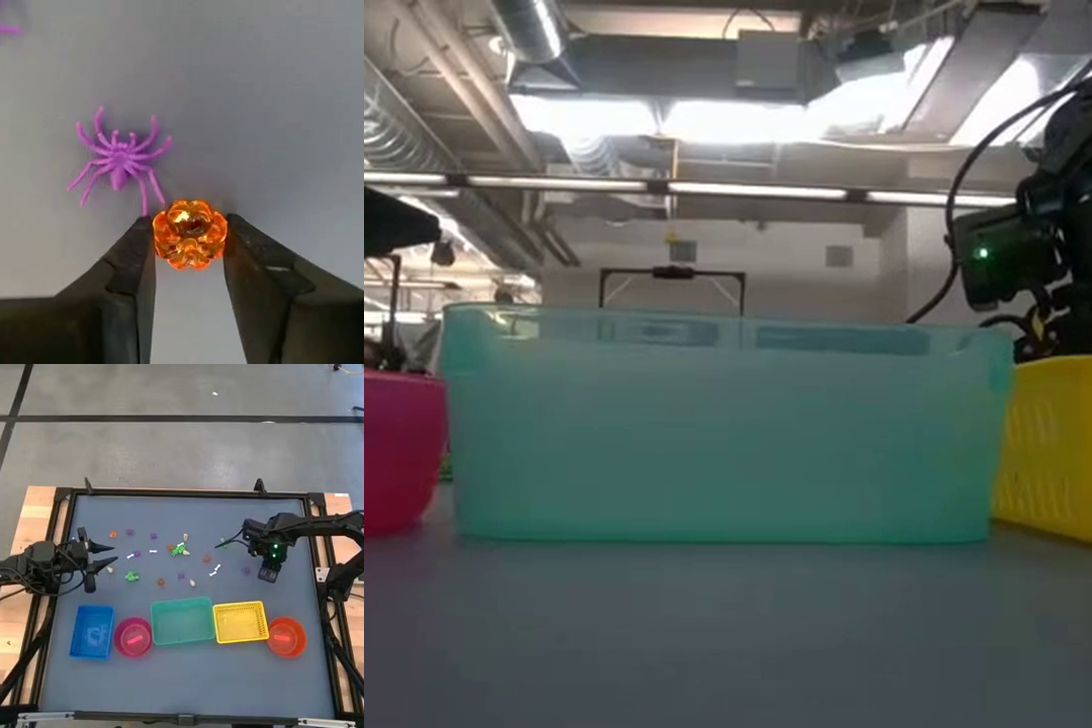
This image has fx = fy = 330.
[INFO] straight-line distance the purple spider at (119, 163) to the orange pumpkin at (187, 232) (meters): 0.031
[INFO] further back: the point at (248, 312) or the orange pumpkin at (187, 232): orange pumpkin at (187, 232)
[INFO] the point at (198, 158) camera distance (meters): 0.100
